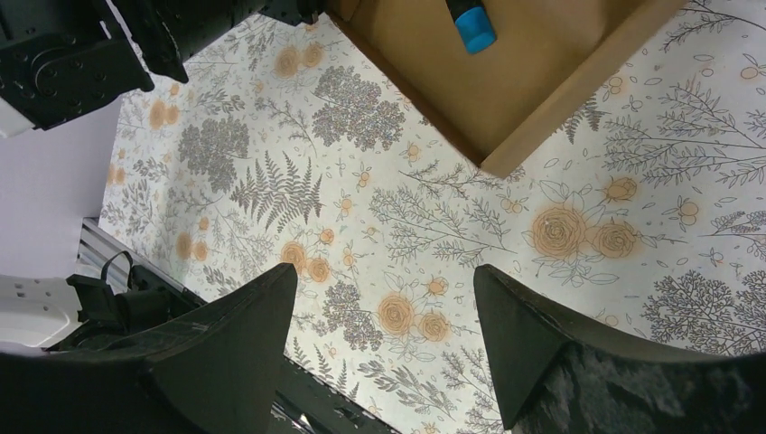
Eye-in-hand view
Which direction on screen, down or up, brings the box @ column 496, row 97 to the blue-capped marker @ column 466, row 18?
Up.
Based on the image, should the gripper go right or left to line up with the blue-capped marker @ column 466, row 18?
Right.
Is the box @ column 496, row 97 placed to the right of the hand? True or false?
True.
